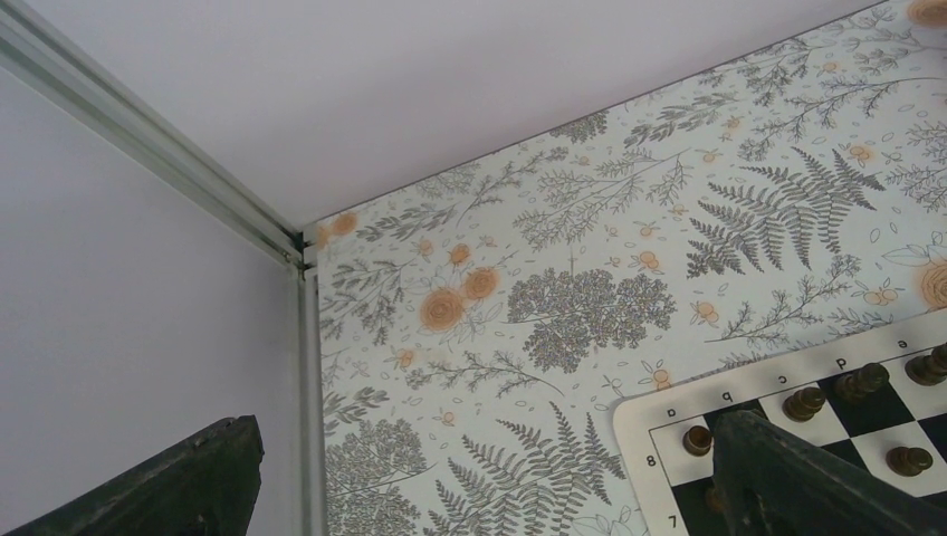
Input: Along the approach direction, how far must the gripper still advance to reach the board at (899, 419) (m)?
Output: 0.155 m
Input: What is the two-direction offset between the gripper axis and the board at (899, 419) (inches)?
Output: 9.9 in to the right, then 5.3 in down
